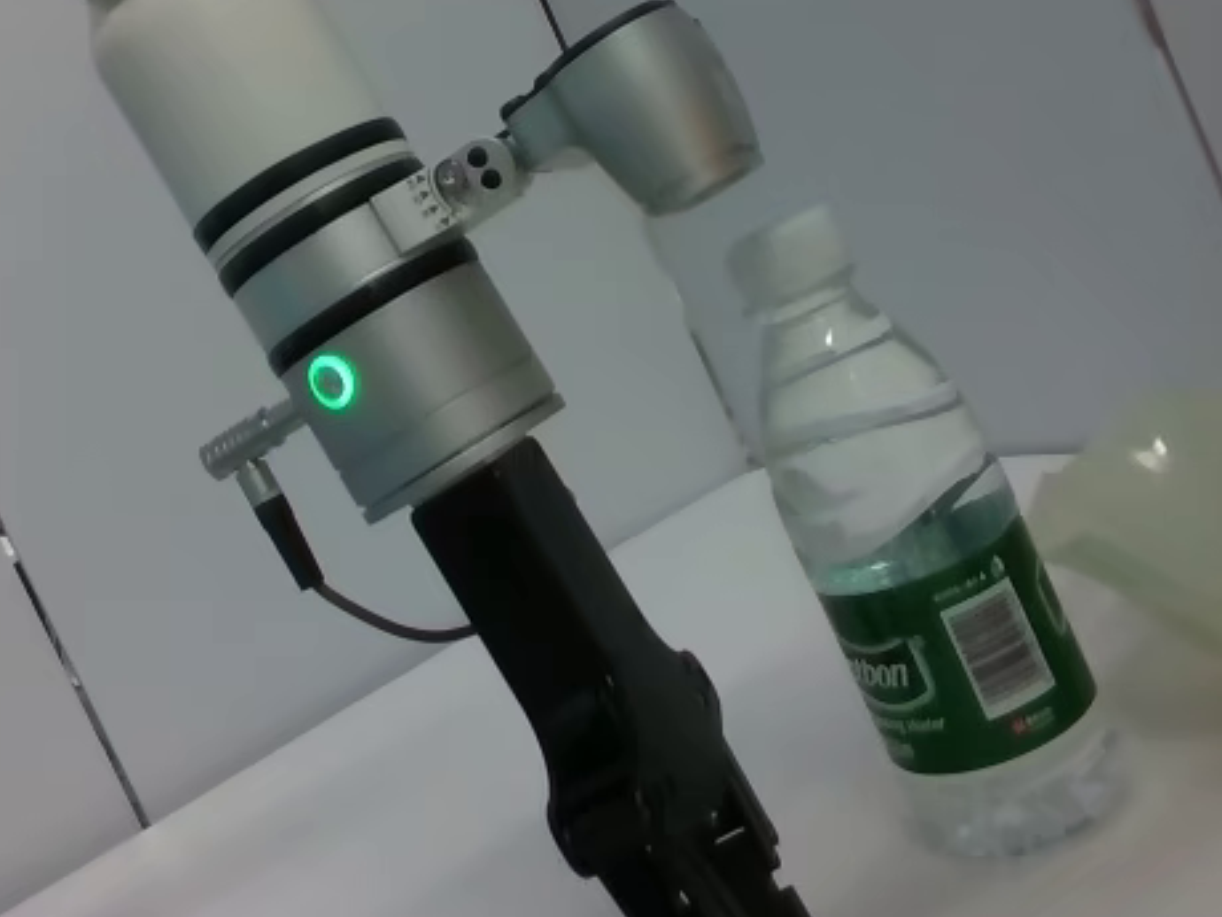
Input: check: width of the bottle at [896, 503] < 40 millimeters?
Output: no
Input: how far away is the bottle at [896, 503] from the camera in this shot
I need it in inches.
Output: 16.2 inches
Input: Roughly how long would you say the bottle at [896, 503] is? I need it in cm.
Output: 17.4 centimeters
